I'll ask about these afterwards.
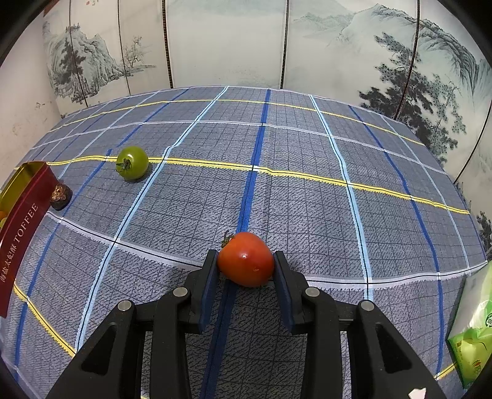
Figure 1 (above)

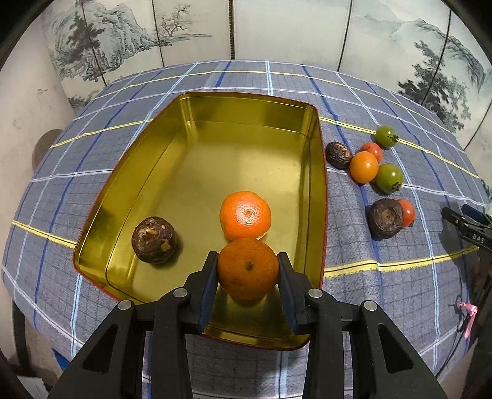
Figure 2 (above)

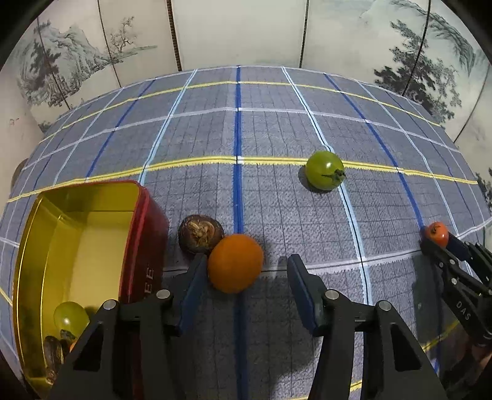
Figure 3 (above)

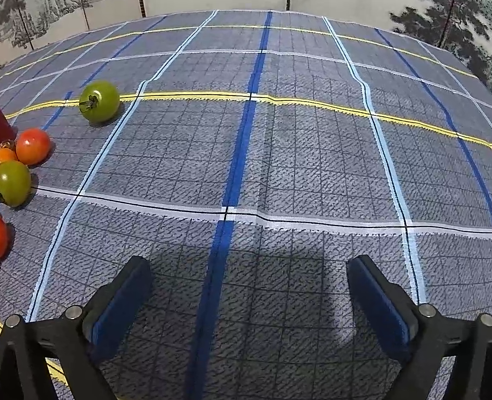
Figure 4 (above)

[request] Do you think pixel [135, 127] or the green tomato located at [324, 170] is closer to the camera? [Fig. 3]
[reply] the green tomato located at [324, 170]
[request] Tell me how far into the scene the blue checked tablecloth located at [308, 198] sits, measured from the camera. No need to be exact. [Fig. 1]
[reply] 165 millimetres
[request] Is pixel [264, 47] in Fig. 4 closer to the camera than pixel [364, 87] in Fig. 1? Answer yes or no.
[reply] yes
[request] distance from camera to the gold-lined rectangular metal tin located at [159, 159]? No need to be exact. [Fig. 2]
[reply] 206 millimetres
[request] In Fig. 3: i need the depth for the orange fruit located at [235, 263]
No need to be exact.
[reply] 109 millimetres
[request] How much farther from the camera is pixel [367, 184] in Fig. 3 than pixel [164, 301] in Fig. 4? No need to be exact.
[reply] 69 millimetres
